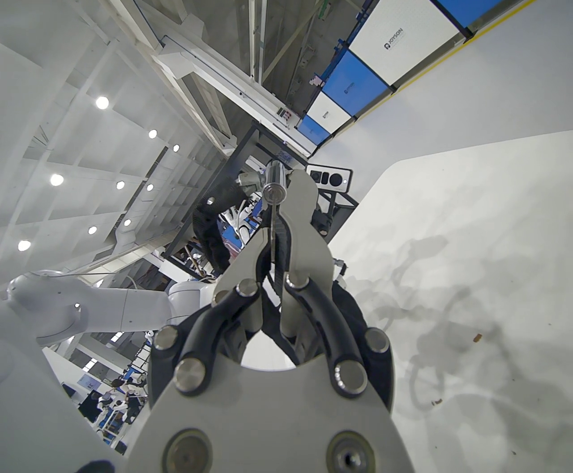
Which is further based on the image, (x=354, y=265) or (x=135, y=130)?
(x=135, y=130)

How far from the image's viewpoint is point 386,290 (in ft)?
1.23

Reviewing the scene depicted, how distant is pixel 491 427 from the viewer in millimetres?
162

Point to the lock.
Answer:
(274,181)

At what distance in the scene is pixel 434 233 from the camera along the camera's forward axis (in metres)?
0.36

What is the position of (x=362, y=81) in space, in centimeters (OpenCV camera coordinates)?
(153.7, -276.7, 385.7)

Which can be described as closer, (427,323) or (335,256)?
(427,323)

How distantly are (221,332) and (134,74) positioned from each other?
5260 millimetres

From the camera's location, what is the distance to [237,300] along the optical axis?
3.30 inches

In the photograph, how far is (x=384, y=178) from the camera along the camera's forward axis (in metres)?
0.63

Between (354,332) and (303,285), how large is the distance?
25mm

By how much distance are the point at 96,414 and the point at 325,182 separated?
20.788ft

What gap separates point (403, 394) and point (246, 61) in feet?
22.07

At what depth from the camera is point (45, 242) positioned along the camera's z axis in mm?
3769

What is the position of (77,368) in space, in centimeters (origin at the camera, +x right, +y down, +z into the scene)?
(-457.0, 315.0, 440.4)

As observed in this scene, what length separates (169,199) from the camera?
6.94 m

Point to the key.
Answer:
[272,219]

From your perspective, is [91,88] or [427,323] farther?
[91,88]

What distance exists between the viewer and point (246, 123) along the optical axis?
6763 mm
